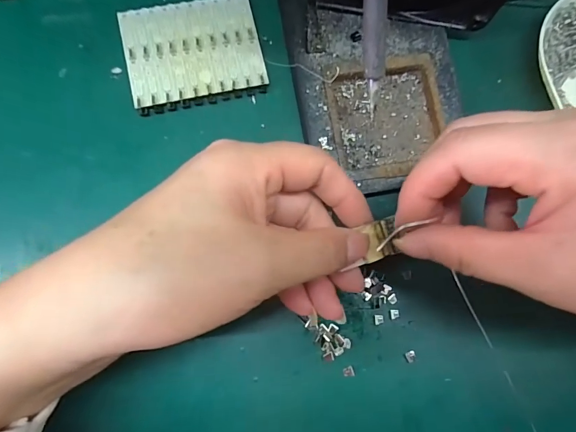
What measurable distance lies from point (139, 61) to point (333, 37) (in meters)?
0.119

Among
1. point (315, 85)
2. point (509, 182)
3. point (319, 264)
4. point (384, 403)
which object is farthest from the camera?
point (315, 85)

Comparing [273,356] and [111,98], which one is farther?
[111,98]

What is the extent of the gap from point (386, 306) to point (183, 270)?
0.129 metres

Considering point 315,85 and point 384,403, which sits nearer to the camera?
point 384,403

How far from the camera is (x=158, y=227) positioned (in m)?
0.132

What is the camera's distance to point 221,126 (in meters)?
0.235

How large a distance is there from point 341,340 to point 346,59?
0.556 ft

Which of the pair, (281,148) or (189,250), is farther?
(281,148)

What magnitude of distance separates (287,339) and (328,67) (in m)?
0.164

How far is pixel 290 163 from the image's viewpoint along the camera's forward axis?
15.9 cm

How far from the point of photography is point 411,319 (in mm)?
212

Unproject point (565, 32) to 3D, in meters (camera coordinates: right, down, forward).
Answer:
(0.187, -0.124, 0.229)

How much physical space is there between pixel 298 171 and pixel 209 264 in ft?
0.185

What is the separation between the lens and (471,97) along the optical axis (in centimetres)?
23.8

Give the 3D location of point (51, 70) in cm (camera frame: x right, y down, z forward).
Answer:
(-14.0, -8.8, 24.5)

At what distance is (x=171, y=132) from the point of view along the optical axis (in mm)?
237

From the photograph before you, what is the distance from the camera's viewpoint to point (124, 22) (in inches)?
9.63

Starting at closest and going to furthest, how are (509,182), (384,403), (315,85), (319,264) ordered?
1. (509,182)
2. (319,264)
3. (384,403)
4. (315,85)

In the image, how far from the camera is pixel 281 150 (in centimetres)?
15.8

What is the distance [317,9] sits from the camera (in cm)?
23.4

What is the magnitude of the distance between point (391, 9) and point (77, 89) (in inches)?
7.86

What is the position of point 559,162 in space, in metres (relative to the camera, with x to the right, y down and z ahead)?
(0.084, -0.017, 0.105)
